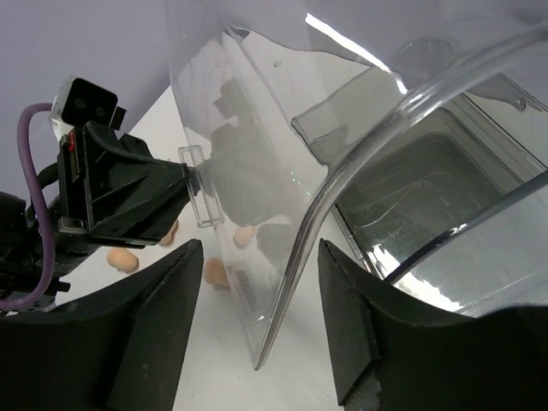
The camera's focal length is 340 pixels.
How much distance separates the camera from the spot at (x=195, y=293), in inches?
5 in
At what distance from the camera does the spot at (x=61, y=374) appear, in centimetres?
6 cm
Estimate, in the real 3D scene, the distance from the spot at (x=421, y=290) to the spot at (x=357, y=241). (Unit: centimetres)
10 cm
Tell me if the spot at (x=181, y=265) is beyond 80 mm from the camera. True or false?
true
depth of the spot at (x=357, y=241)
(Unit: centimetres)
44 cm
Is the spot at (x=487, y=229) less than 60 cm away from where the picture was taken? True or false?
true
